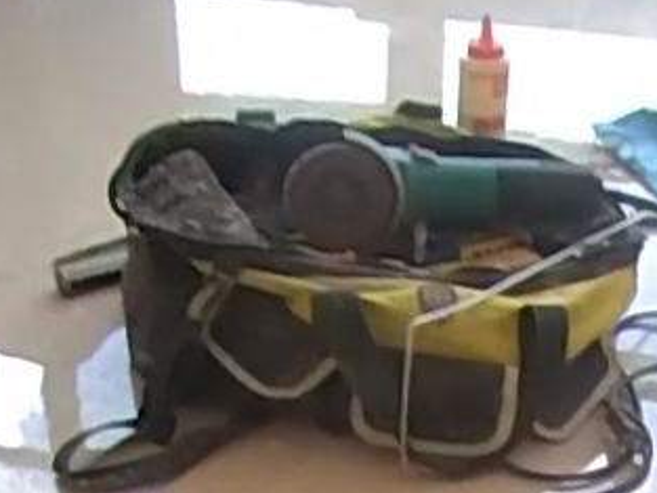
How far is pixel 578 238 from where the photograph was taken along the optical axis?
118.5cm

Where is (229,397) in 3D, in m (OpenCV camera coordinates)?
(-0.083, 0.128, 1.047)

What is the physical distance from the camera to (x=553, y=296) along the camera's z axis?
1060 millimetres

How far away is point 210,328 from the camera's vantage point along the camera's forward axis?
3.434ft

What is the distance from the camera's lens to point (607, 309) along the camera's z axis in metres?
1.084

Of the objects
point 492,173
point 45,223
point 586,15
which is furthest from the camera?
point 586,15

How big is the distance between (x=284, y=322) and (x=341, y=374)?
6.7 centimetres

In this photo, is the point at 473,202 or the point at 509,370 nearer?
the point at 509,370

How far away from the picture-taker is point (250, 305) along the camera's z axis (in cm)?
104.3

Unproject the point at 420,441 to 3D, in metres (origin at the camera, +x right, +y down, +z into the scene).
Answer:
(0.077, 0.162, 1.022)

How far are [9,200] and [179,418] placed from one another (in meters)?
0.464

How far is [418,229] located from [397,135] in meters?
0.119

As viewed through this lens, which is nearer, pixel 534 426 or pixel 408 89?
pixel 534 426

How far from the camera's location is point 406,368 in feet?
3.315

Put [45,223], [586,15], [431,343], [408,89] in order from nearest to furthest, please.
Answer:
[431,343] → [45,223] → [408,89] → [586,15]

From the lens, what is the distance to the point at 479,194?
3.880 feet

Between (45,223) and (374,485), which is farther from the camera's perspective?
(45,223)

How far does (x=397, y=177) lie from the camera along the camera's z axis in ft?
3.773

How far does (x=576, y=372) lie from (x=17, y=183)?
2.356 ft

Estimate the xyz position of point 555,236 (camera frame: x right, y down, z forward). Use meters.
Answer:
(0.221, -0.010, 1.188)

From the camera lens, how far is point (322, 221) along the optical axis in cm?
116.1

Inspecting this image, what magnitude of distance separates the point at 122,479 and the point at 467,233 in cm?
41.2
